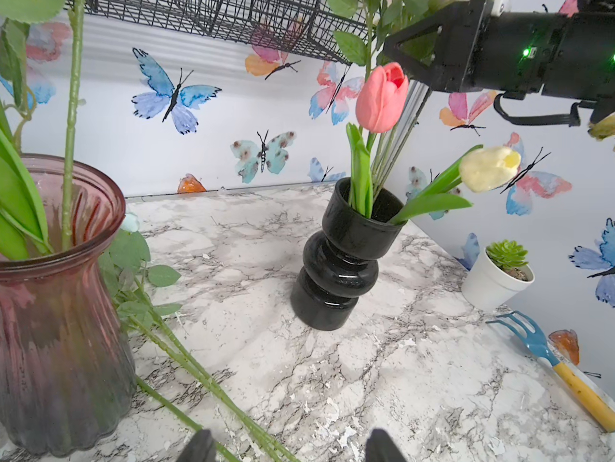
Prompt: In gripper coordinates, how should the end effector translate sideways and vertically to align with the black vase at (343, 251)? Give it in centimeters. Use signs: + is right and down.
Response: (+7.1, +8.1)

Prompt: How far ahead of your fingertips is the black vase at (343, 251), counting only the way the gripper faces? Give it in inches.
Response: 11.4

